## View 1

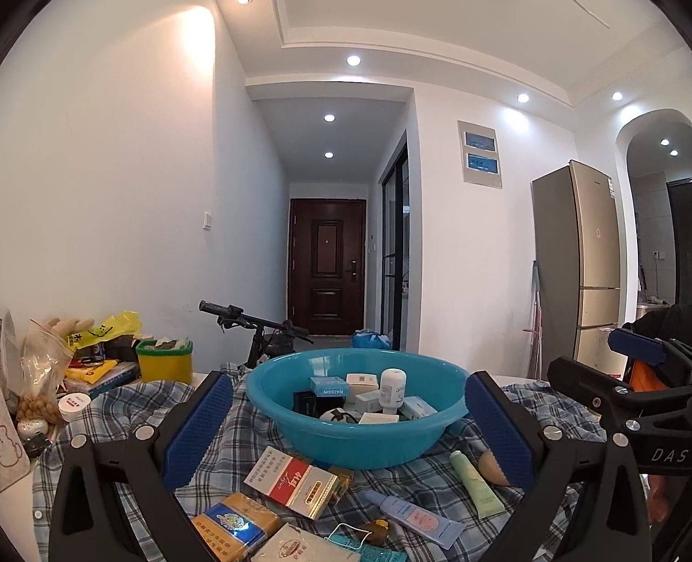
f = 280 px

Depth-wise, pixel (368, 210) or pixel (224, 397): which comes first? Pixel (224, 397).
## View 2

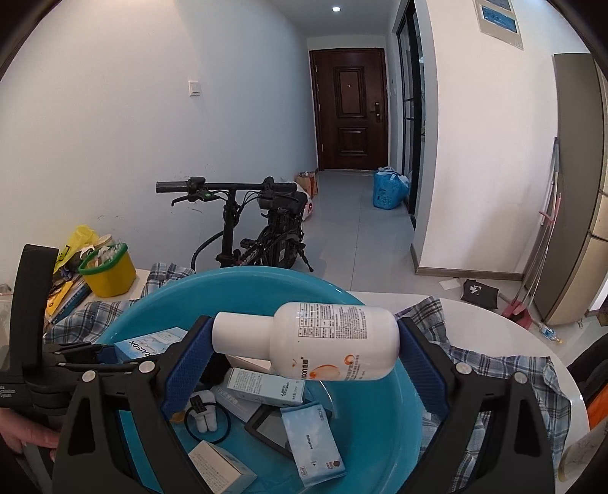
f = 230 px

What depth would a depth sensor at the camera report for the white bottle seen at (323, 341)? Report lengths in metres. 0.09 m.
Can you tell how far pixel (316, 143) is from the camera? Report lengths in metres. 3.62 m.
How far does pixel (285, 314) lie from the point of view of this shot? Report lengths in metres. 0.10 m.
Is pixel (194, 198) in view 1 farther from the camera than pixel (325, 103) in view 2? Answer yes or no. No.
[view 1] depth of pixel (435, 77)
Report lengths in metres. 1.58 m.
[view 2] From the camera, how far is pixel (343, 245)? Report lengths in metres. 1.88 m.
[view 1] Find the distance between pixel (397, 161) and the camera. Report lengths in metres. 2.59 m.
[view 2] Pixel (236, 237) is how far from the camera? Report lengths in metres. 1.59 m.
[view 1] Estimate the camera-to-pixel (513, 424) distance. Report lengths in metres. 0.07 m.
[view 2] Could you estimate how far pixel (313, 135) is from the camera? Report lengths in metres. 3.40 m.
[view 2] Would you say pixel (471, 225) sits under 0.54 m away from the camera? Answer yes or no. No.
